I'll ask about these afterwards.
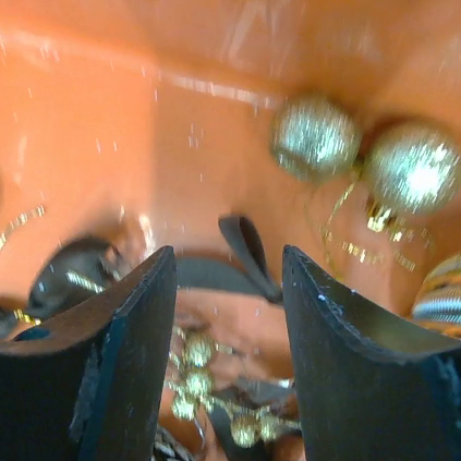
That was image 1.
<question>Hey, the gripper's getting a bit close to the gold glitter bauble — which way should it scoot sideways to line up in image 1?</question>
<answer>right</answer>
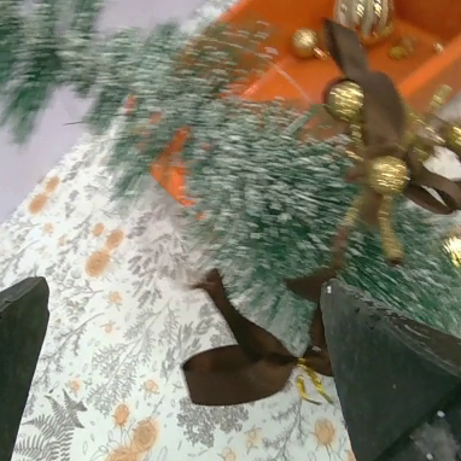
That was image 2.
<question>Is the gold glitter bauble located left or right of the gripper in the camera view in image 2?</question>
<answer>right</answer>
